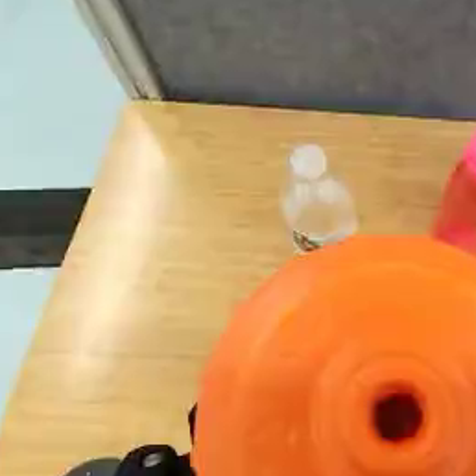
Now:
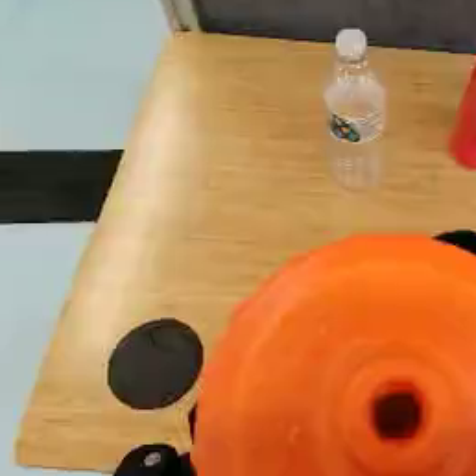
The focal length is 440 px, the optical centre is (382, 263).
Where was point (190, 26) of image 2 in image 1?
[149, 94]
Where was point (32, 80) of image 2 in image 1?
[7, 113]
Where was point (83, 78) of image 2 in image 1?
[61, 111]
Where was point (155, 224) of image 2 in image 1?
[101, 337]
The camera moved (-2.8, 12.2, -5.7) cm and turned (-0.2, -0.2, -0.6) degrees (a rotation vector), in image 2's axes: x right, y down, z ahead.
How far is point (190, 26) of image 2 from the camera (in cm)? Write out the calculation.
Match in image 1: (149, 94)
Lens distortion: small
Corrected for the turn = (149, 94) rotated by (0.2, 0.2, 0.6) degrees = (152, 90)
Parallax in y = 90 − 26 = 64 px
Pixels from centre = 90 − 263 = -173 px
Depth = (focal length × move down − pixels from centre × move ahead) ÷ parallax = (440 × 12.2 − (-173) × (-5.7)) ÷ 64 = (5368 − 986.1) ÷ 64 = 4381.9 ÷ 64 = 68.5 cm
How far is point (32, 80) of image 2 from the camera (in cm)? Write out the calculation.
Match in image 1: (7, 113)
Lens distortion: small
Corrected for the turn = (7, 113) rotated by (0.2, 0.2, 0.6) degrees = (11, 108)
Parallax in y = 108 − 80 = 28 px
Pixels from centre = 108 − 263 = -155 px
Depth = (focal length × move down − pixels from centre × move ahead) ÷ parallax = (440 × 12.2 − (-155) × (-5.7)) ÷ 28 = (5368 − 883.5) ÷ 28 = 4484.5 ÷ 28 = 160.2 cm
